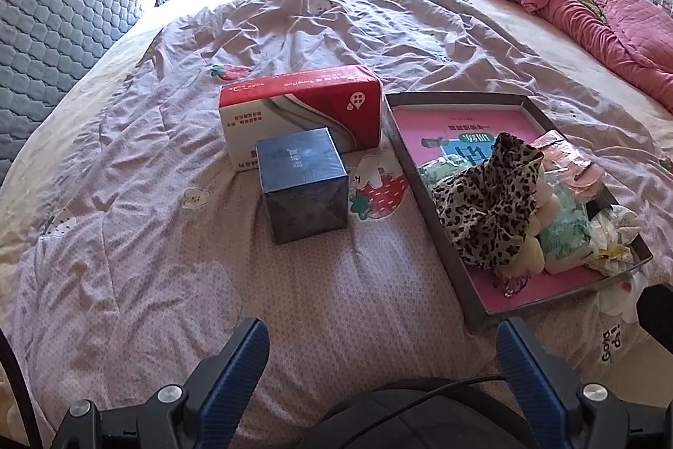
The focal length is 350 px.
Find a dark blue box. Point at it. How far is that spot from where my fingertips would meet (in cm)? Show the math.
Where the fingertips would meet: pixel (384, 319), depth ≈ 13.1 cm
Dark blue box: pixel (302, 170), depth ≈ 28.9 cm
Forward = object depth − fingertip depth = 28.9 − 13.1 = 15.8 cm
Right of the fingertips ≈ -7.1 cm
Down from the fingertips ≈ -8.4 cm
Total distance = √(forward² + right² + down²) = √(15.8² + (-7.1)² + (-8.4)²) = 19.3 cm
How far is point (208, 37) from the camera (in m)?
0.580
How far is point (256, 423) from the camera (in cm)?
22.5
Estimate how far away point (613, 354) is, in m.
0.308
